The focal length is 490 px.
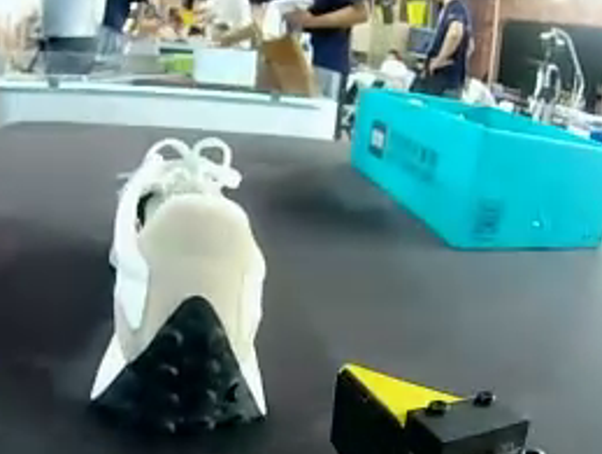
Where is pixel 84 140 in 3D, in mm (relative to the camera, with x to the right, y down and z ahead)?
(-373, -151, 781)

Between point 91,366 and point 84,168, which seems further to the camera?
point 84,168

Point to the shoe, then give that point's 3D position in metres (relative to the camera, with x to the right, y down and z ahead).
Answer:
[180,264], at (-0.051, 0.016, 0.203)

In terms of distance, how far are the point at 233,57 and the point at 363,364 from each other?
1.382m

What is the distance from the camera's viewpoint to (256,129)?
152.4cm

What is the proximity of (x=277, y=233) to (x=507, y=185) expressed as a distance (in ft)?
0.916

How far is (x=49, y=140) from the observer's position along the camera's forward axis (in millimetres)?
747

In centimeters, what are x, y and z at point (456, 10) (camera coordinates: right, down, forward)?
(103.0, -126.6, 270.3)

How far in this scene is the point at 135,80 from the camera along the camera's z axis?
140.5 cm

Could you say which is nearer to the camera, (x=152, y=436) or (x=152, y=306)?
(x=152, y=306)

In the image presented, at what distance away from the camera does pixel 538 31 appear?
17.499 feet

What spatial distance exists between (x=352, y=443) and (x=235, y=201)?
517 mm

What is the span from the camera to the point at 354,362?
0.326 metres

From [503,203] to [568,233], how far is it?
14.9 centimetres

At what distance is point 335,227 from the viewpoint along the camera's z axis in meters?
0.568

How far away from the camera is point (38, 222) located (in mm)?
438

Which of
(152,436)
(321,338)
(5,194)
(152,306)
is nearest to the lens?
(152,306)

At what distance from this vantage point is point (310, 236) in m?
0.526
